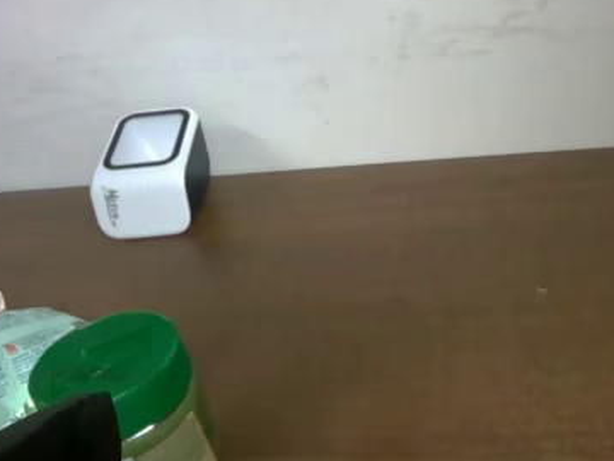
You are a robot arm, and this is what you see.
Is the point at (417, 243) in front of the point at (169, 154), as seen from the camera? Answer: yes
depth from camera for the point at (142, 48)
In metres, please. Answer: 0.608
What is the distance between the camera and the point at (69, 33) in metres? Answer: 0.612
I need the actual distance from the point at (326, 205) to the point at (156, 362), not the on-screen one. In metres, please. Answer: 0.322
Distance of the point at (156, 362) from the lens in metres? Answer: 0.260
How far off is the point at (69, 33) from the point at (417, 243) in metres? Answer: 0.430
